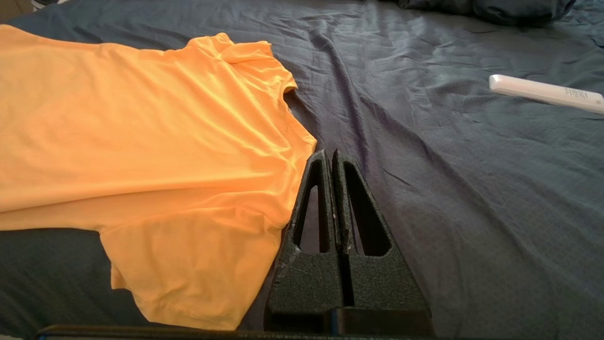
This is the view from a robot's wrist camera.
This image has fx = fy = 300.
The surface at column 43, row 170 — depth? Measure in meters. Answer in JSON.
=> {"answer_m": 0.339}
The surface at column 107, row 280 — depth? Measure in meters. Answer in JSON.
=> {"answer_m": 0.304}
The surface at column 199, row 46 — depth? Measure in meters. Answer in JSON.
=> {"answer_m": 0.554}
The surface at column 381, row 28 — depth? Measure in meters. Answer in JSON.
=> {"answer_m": 0.744}
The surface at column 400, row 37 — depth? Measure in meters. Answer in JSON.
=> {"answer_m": 0.704}
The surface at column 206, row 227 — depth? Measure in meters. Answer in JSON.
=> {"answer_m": 0.308}
